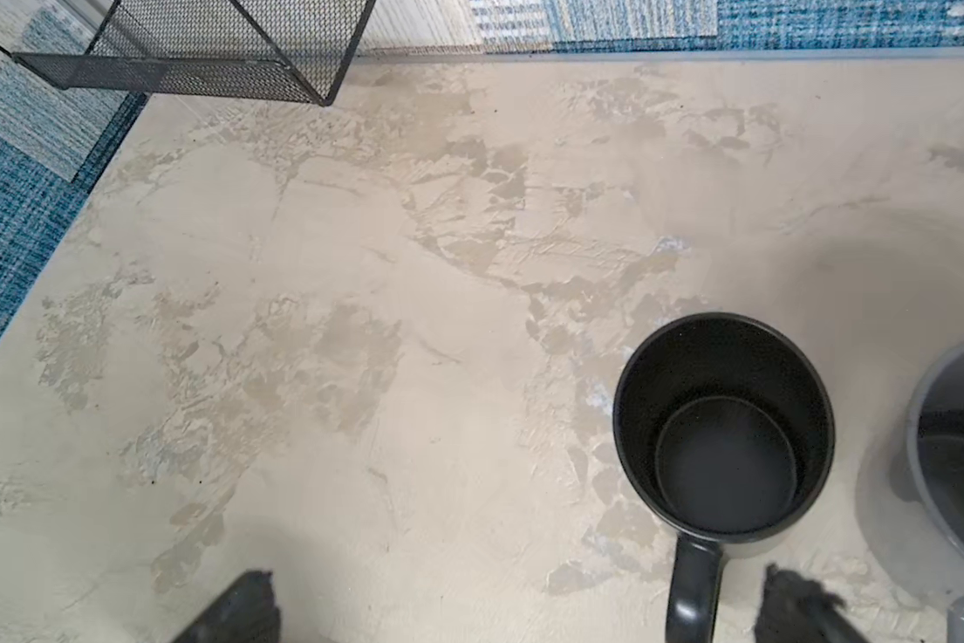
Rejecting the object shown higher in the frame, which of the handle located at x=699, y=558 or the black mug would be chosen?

the handle

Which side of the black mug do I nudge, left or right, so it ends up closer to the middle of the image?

right

